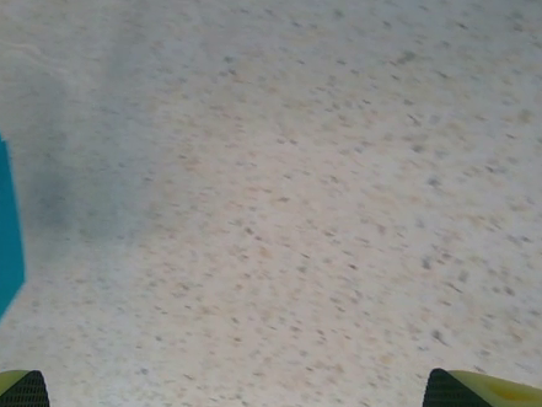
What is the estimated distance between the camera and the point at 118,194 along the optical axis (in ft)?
1.11

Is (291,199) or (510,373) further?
(291,199)

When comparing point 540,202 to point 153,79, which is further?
point 153,79

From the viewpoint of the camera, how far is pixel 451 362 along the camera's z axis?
0.21 meters

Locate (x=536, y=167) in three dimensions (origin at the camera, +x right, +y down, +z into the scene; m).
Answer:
(0.106, -0.014, 0.203)

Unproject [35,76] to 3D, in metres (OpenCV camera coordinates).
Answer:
(-0.209, -0.113, 0.412)

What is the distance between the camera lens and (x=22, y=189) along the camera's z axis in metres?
0.41

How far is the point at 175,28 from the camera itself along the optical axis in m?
0.32

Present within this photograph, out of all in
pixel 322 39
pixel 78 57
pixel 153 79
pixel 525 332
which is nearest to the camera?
pixel 525 332

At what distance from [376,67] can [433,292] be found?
111 mm

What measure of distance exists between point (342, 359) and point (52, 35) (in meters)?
0.35

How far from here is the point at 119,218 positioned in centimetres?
33.5

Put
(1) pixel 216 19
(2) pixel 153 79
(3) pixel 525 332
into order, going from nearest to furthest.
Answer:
(3) pixel 525 332, (1) pixel 216 19, (2) pixel 153 79

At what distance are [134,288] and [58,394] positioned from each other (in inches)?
4.77

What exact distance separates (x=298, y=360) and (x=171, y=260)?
10.5 centimetres

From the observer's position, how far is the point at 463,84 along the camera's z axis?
221mm

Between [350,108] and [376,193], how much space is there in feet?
0.15

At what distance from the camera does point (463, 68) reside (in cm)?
22.1

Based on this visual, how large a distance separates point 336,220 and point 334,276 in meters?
0.03

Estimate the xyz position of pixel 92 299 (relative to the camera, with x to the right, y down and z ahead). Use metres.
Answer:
(-0.132, 0.071, 0.343)

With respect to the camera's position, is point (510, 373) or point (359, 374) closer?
point (510, 373)

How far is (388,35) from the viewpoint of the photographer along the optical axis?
0.24 metres

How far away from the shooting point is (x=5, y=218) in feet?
0.97
